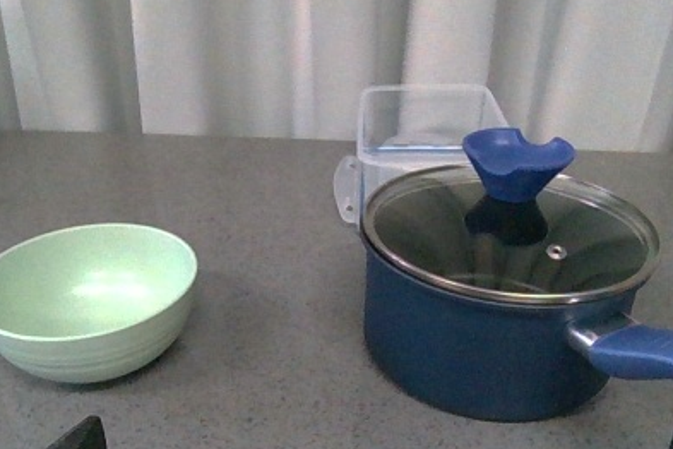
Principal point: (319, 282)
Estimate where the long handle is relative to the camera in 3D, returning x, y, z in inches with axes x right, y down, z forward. (5.4, 1.2, 11.9)
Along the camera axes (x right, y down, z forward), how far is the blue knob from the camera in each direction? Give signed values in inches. (4.1, -2.4, 14.2)
